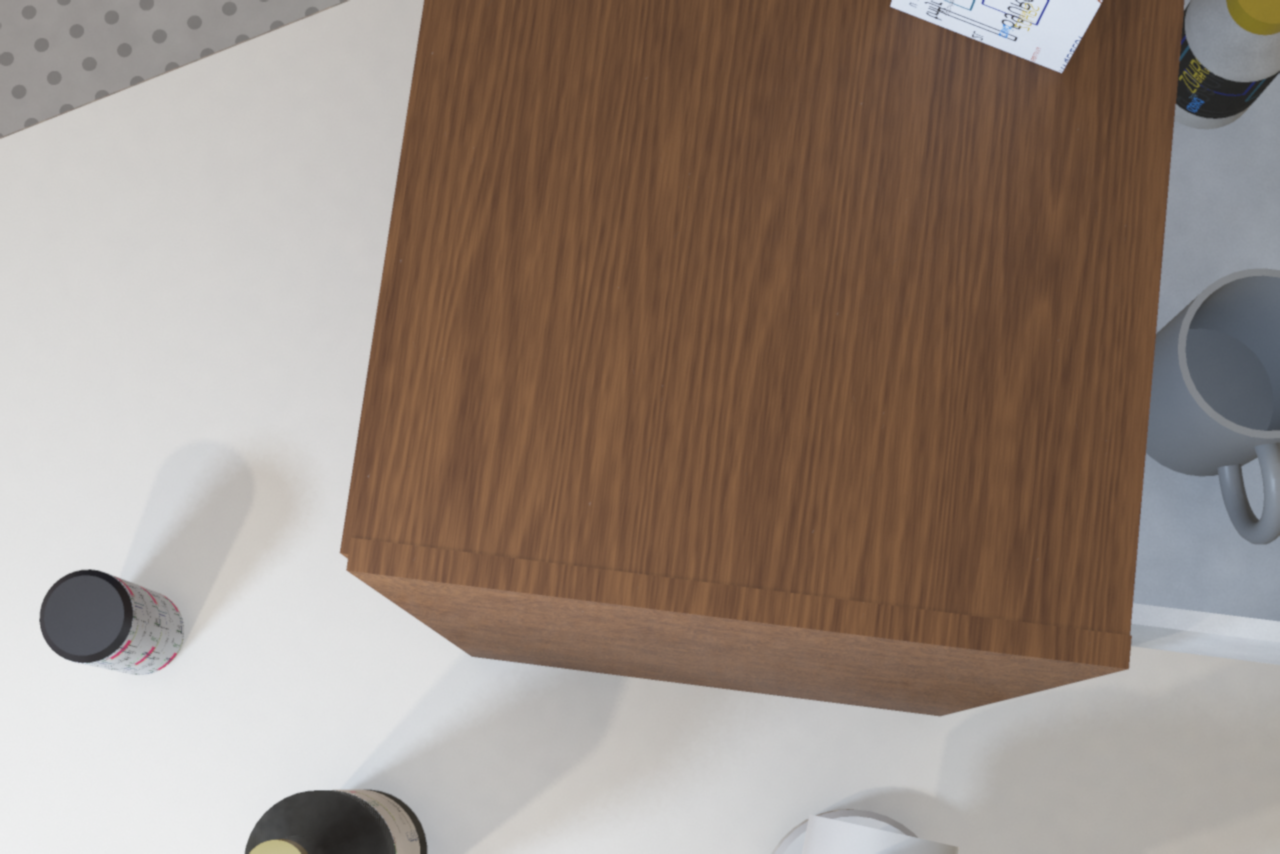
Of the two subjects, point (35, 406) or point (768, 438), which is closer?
point (768, 438)

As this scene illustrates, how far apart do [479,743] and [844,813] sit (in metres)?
0.228

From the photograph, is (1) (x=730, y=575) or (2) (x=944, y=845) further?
(2) (x=944, y=845)

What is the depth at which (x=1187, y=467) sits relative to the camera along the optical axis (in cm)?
87.9

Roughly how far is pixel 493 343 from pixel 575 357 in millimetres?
32

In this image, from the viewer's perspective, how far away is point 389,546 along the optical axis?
766 mm

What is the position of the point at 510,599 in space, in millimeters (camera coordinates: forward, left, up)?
(801, 51, -68)

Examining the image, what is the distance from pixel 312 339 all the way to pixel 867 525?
24.67 inches

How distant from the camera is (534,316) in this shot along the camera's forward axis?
782 millimetres

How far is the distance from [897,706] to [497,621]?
0.365m

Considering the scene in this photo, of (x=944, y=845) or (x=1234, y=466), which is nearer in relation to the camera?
(x=1234, y=466)

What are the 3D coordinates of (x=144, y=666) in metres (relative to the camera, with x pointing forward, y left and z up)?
(1.232, 0.299, -0.144)

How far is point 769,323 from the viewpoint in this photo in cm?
78.0

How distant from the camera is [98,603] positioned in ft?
3.769

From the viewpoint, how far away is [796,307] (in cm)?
78.1

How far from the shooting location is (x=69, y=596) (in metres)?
1.150

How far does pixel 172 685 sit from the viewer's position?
1.274 m
